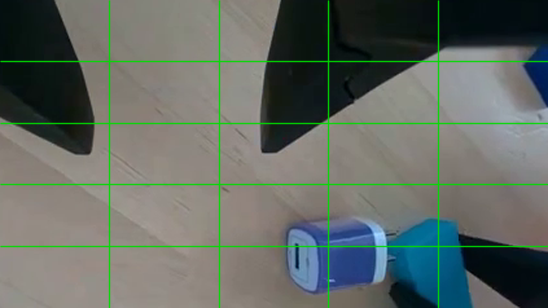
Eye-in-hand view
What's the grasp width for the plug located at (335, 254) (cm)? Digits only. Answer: 3.1
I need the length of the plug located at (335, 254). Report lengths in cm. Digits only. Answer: 4.3
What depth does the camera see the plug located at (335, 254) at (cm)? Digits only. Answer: 17.9
